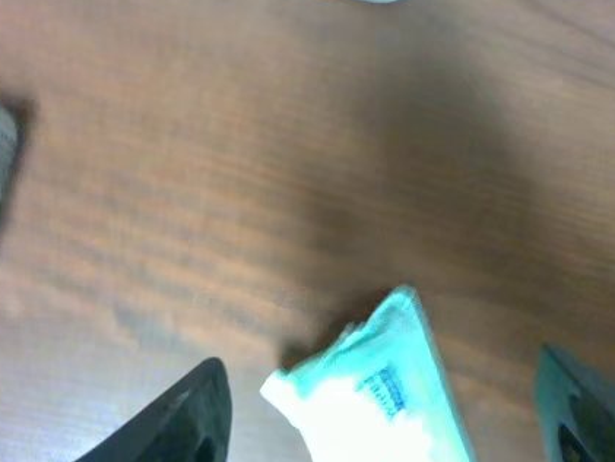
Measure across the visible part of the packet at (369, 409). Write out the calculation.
True size ≈ 6.6 cm
Opposite edges: (301, 434), (446, 383)
Apparent size = √((446 − 301)² + (434 − 383)²) = 154 px
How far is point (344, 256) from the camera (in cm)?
22.9
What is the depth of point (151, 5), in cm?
23.9
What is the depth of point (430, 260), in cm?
23.8
